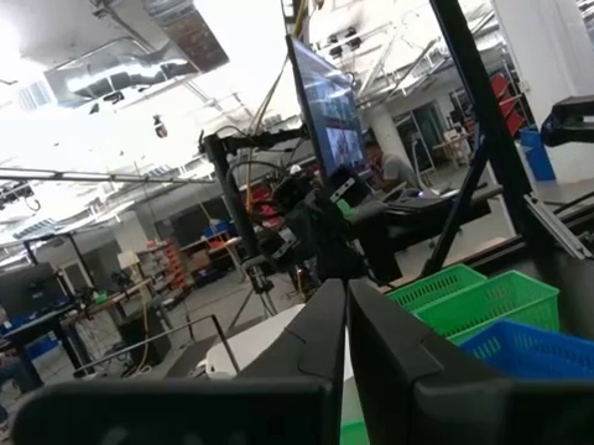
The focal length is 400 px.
<question>Identify whether the end effector should move up or down in the wrist image to point at the green basket at (510, 297).
A. down
B. up</question>
<answer>A</answer>
<question>how far do I still have to push forward to be even with the green basket at (510, 297)
A. 11cm
B. 31cm
C. 54cm
D. 18cm</question>
<answer>B</answer>
<question>What planar move lines the claw up with the blue basket at (532, 352), no forward motion?
A. 19cm left, then 17cm up
B. 19cm right, then 17cm down
C. 19cm left, then 17cm down
D. 19cm right, then 17cm up</question>
<answer>B</answer>
<question>What is the projected distance from the fingertips to the blue basket at (532, 352) along the approach direction?
A. 20cm
B. 4cm
C. 9cm
D. 42cm</question>
<answer>A</answer>
